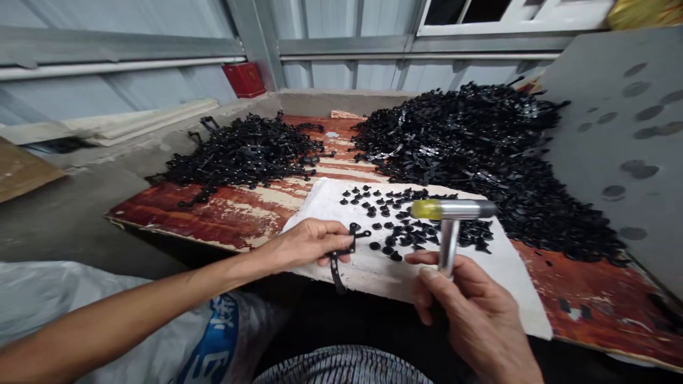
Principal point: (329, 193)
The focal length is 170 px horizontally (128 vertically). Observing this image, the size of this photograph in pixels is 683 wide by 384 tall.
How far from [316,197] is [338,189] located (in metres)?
0.053

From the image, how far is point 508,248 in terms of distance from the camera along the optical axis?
24.6 cm

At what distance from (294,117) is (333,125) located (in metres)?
0.212

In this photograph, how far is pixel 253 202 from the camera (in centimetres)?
36.3

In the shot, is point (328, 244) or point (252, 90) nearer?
point (328, 244)

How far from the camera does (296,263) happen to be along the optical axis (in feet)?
0.554

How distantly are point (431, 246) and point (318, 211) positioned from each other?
19.8 centimetres

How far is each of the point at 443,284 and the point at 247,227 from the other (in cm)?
30.5

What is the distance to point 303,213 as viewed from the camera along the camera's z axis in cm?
31.6

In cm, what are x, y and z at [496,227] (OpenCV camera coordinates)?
(27.4, 7.4, 27.3)

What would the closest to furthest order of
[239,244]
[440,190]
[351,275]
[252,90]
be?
[351,275]
[239,244]
[440,190]
[252,90]

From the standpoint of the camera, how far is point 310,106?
0.756 m

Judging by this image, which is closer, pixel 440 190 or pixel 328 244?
pixel 328 244

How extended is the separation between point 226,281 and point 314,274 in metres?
0.124

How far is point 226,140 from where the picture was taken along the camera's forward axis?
422mm

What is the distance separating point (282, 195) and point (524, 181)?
543 mm

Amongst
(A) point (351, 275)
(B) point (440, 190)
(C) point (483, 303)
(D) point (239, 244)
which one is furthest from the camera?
(B) point (440, 190)

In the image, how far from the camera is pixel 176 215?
0.343 metres

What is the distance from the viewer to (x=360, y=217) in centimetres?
29.9

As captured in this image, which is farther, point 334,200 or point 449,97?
point 449,97

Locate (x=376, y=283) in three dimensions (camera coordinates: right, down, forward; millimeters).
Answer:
(64, 164, 227)

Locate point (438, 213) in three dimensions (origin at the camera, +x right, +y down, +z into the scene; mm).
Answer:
(94, 23, 143)

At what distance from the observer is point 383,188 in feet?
1.173
